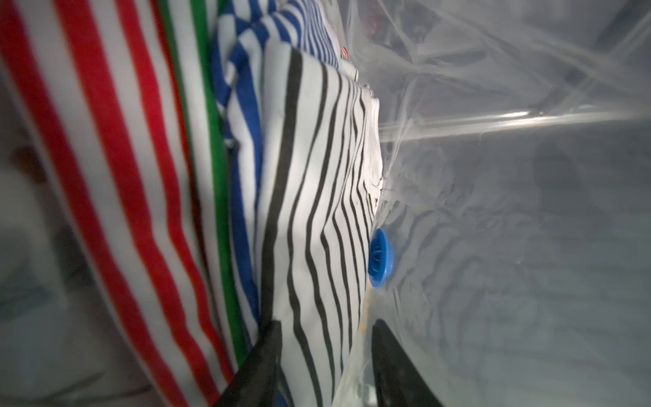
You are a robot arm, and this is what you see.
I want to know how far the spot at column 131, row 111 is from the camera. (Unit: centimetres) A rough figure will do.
5 centimetres
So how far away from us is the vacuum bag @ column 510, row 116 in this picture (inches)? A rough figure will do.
23 inches
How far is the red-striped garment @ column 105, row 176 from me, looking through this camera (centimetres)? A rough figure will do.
5 centimetres
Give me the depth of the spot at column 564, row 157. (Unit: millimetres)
543 millimetres
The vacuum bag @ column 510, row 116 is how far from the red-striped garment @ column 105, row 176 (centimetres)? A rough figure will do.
77 centimetres
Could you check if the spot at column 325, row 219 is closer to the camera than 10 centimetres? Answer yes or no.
No
